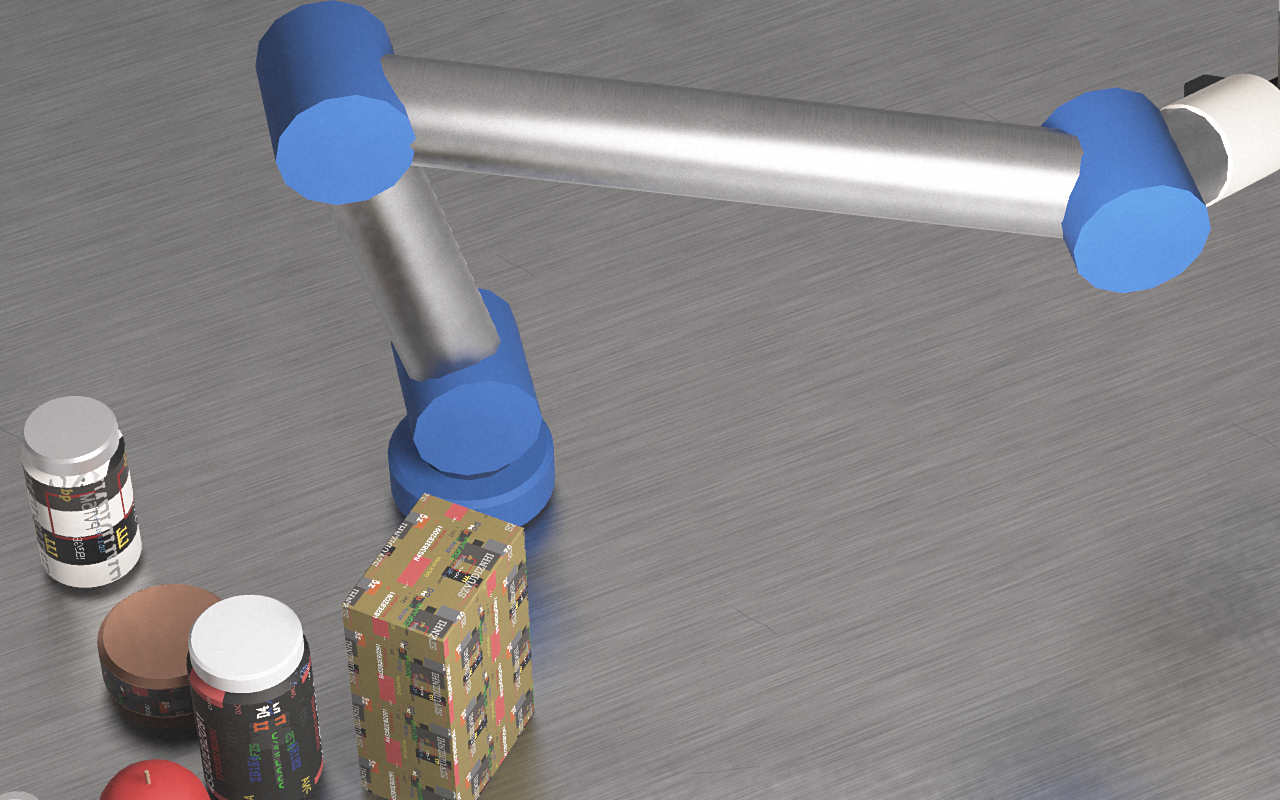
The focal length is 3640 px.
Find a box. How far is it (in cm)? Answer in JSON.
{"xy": [440, 654], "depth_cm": 203.3}
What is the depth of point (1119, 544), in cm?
229.2
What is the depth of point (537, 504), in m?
2.308
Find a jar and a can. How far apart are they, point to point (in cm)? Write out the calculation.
Jar: at (254, 700), depth ≈ 207.6 cm
Can: at (151, 648), depth ≈ 219.7 cm
Gap in the image plane ≈ 7.8 cm
Depth gap = 219.7 - 207.6 = 12.1 cm
Total distance = sqrt(gap in the image plane^2 + depth gap^2) = sqrt(7.8^2 + 12.1^2) = 14.4 cm
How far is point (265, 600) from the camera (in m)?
2.105
